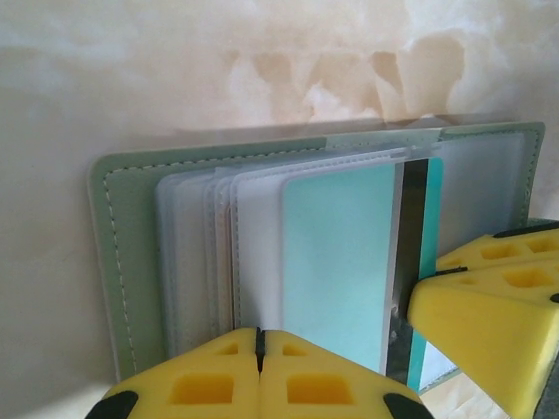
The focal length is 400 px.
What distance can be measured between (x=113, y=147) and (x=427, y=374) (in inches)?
5.41

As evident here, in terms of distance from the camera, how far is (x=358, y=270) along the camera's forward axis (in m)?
0.111

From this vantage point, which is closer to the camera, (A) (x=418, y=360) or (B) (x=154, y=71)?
(B) (x=154, y=71)

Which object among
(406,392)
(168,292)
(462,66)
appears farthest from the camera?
(462,66)

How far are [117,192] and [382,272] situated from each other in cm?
7.7

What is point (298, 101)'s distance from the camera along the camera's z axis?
0.321 ft

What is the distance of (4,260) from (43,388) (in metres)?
0.031

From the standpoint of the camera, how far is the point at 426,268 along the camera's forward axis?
12.6cm

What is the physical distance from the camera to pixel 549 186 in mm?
181

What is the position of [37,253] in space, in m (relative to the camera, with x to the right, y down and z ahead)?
(-0.048, 0.009, 0.074)

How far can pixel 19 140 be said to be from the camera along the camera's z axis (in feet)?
0.223

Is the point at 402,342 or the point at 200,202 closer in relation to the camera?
the point at 200,202

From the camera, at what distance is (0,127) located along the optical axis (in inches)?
2.60

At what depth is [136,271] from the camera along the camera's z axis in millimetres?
83

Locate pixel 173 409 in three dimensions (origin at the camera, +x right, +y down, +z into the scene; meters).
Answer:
(-0.016, 0.030, 0.058)

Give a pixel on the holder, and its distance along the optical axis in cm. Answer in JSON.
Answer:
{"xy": [129, 254], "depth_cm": 8.1}

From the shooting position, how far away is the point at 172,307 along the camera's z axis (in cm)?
8.8

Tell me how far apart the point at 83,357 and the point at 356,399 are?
6.0cm
